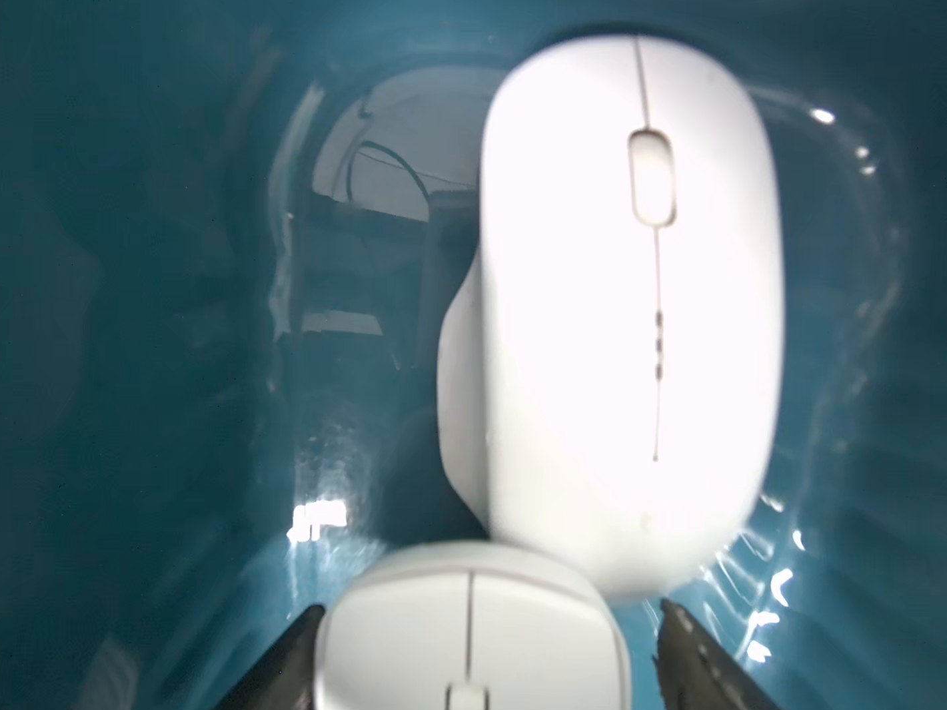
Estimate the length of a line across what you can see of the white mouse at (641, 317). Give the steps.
Physical span ≈ 5.8 cm
Opposite edges: (480, 312), (783, 323)
Apparent span = √((783 - 480)² + (323 - 312)²) = 303 px
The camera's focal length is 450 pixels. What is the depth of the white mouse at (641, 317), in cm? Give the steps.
Distance = focal length · physical span / apparent span = 450 · 5.8 / 303 = 8.6 cm
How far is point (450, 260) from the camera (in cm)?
9.8
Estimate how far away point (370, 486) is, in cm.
11.0
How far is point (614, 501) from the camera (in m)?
0.087
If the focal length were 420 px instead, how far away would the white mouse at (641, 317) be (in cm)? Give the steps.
Distance = focal length · physical span / apparent span = 420 · 5.8 / 303 = 8.0 cm
